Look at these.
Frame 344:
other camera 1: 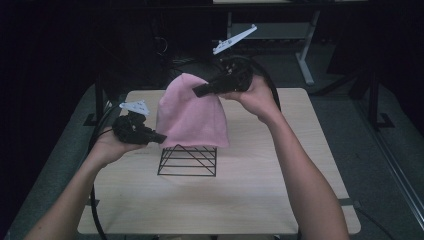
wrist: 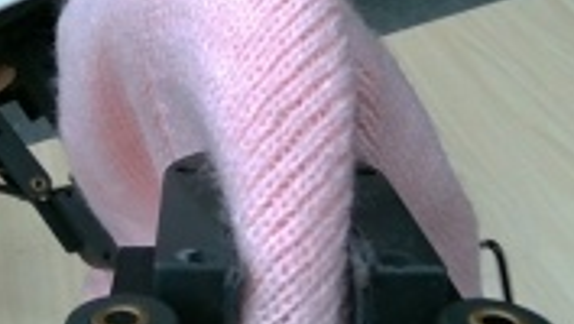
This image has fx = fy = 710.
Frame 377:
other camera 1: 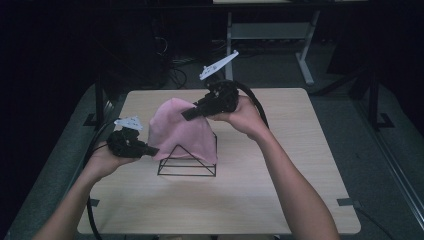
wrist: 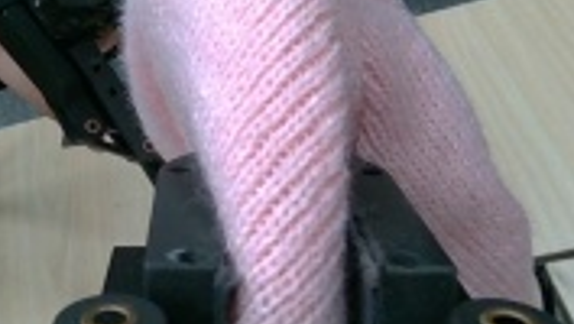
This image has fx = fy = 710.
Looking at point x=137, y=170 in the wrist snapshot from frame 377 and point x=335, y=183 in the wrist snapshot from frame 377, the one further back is point x=137, y=170 in the wrist snapshot from frame 377.
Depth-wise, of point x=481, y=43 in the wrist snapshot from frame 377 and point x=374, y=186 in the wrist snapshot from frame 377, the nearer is point x=374, y=186 in the wrist snapshot from frame 377.
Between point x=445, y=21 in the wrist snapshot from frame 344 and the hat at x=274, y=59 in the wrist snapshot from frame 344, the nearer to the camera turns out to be the hat at x=274, y=59 in the wrist snapshot from frame 344.
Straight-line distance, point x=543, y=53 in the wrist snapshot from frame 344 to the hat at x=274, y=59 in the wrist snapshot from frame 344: 52.9 cm.
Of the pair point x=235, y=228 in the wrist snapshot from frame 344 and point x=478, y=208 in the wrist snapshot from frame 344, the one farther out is point x=478, y=208 in the wrist snapshot from frame 344.
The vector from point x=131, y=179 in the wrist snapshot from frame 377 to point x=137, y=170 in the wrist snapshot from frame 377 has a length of 0.8 cm.
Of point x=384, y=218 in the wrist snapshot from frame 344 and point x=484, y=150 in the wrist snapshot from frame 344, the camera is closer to point x=384, y=218 in the wrist snapshot from frame 344.
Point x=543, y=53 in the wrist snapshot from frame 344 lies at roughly 57.1 cm from the camera.
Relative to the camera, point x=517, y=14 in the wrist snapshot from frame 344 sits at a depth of 60.2 cm.
